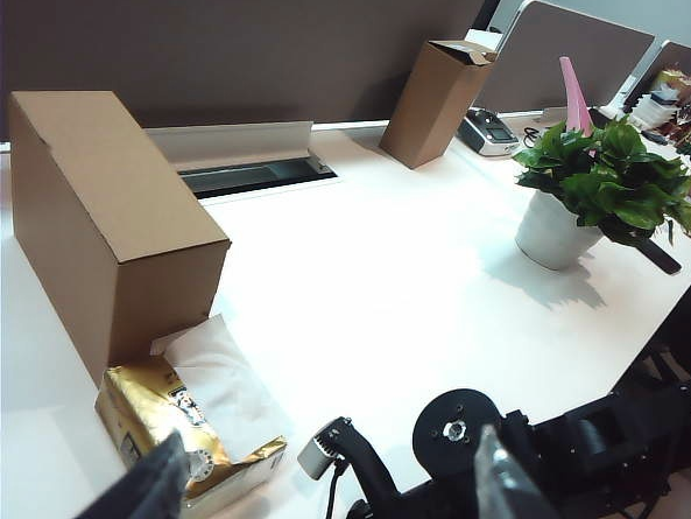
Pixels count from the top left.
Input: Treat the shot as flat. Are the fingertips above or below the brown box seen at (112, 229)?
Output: below
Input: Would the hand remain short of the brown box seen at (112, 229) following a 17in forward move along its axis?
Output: no
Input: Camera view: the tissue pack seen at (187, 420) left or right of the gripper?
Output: left
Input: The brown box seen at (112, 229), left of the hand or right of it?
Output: left
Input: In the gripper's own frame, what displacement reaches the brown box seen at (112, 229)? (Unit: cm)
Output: 19.8cm left, 10.7cm down, 28.8cm forward
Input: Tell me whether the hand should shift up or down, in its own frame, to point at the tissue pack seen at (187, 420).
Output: down
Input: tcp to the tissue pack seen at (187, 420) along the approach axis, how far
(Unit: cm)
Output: roughly 23.6cm
